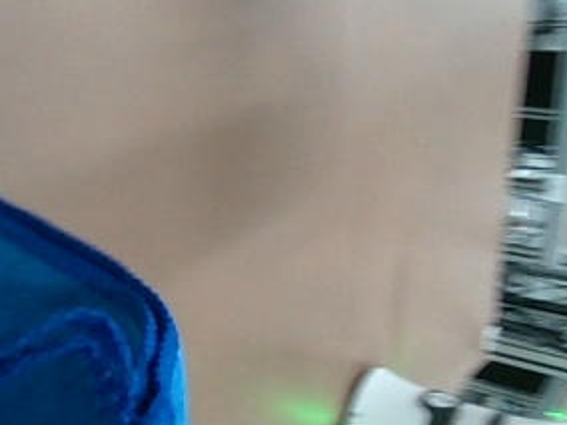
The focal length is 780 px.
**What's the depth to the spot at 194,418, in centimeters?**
74

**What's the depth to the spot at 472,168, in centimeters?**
136

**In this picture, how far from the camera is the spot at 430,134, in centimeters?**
116

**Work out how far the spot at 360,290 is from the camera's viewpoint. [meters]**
1.04

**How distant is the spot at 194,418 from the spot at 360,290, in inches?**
14

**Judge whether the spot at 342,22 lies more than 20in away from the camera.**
Yes.

